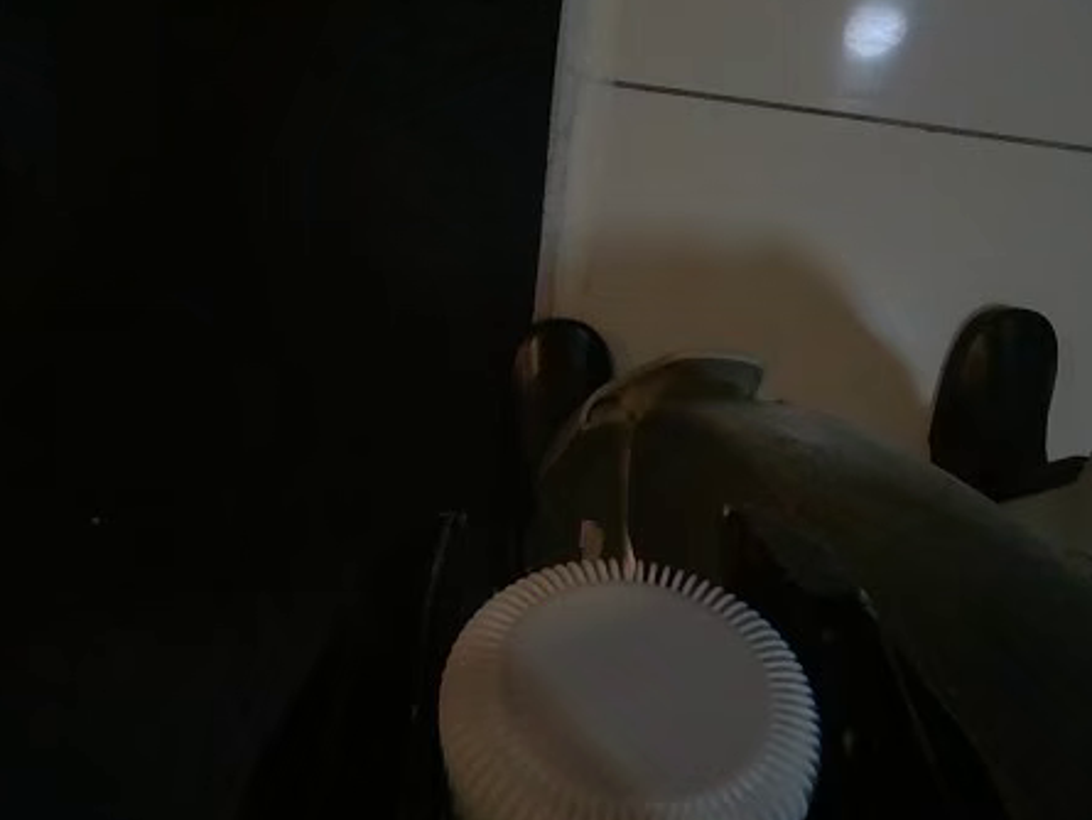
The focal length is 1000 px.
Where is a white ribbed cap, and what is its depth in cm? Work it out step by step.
Pixel: (629, 718)
Endpoints: (447, 763), (815, 763)
Size in pixels = 815 − 447 = 368 px
Real size ≈ 2.6 cm
Distance from the camera = focal length × real size ÷ size in pixels = 1000 × 2.6 ÷ 368 = 7.1 cm
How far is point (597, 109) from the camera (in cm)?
54.9
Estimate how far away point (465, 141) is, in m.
0.54
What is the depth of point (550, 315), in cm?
56.8
